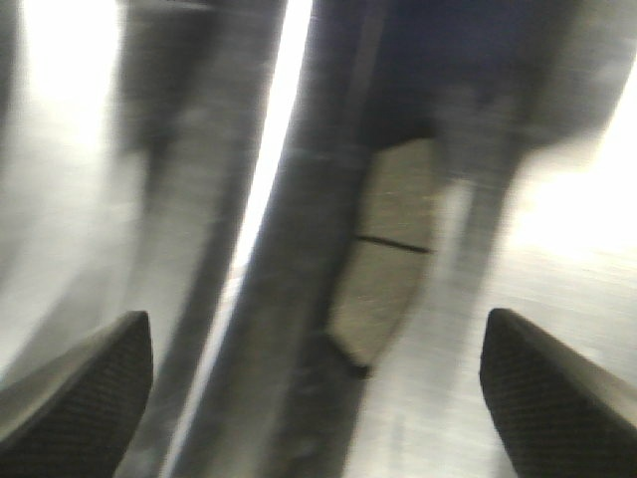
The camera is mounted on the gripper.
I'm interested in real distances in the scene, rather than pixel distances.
> How much is the distance from the point at x=326, y=166 to the point at x=525, y=128?
9.1 centimetres
> Distance from camera to the point at x=166, y=340: does it exceed 10 centimetres?
yes
> Give me the range from the camera to the point at x=326, y=166.
23.7 centimetres
